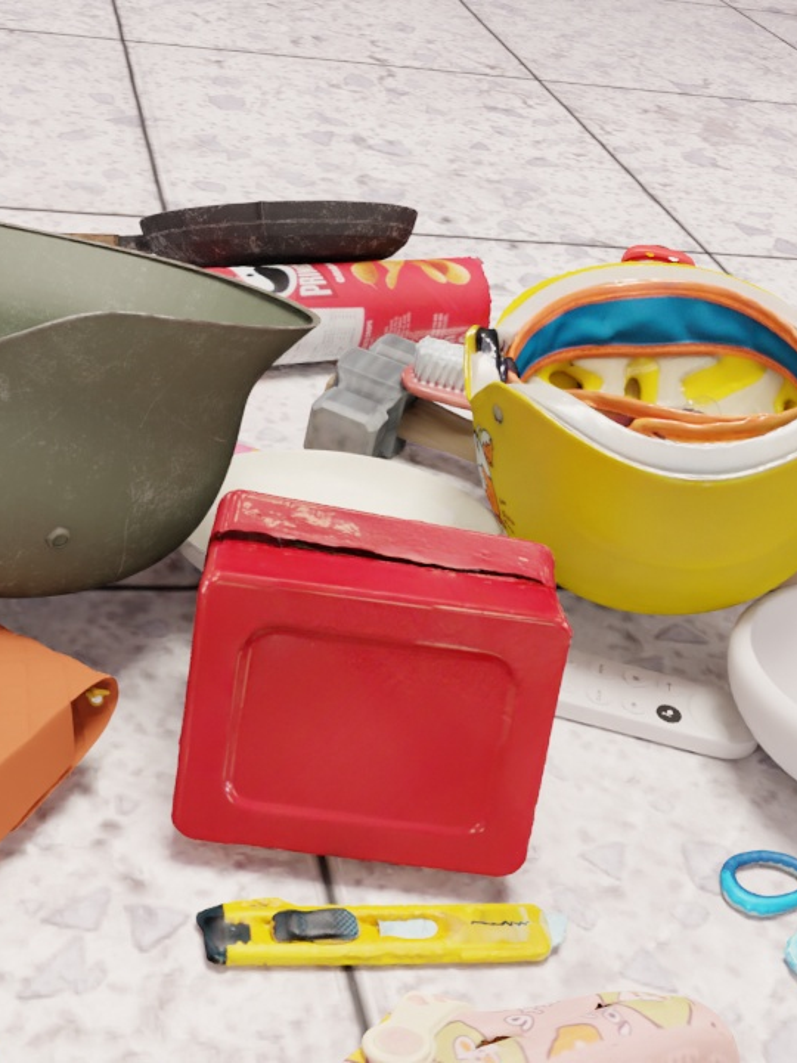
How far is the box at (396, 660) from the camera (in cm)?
58.3
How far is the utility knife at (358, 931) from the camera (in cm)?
55.0
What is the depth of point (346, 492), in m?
0.709
